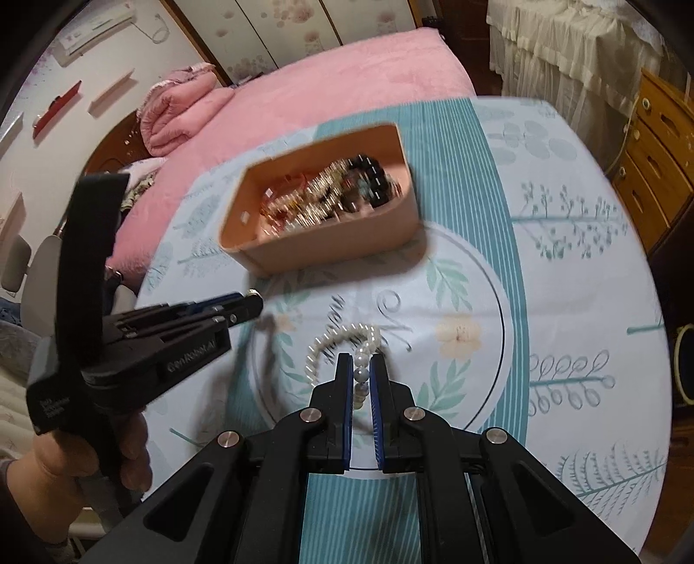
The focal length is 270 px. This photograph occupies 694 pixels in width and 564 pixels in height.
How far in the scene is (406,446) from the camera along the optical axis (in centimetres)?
7.0

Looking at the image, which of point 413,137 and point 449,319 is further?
point 413,137

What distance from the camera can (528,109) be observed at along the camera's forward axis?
0.236m

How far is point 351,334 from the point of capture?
7.37 inches

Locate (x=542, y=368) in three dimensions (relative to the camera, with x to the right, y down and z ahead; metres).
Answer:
(0.118, 0.045, 0.137)

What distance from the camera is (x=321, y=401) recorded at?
0.295 feet

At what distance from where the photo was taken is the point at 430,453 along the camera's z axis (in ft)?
0.203

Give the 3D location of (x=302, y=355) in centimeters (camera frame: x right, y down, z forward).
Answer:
(-4.3, 4.3, 19.6)

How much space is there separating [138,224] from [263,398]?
3.970 feet

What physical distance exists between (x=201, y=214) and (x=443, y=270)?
376 millimetres

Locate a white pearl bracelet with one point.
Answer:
(334, 341)

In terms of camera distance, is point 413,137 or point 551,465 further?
point 413,137

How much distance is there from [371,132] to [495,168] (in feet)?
0.416

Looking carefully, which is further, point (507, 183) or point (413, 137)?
point (413, 137)

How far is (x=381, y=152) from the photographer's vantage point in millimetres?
245

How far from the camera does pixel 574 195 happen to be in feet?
0.564

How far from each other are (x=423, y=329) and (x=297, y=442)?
0.126 metres

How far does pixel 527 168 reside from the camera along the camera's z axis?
0.654 feet
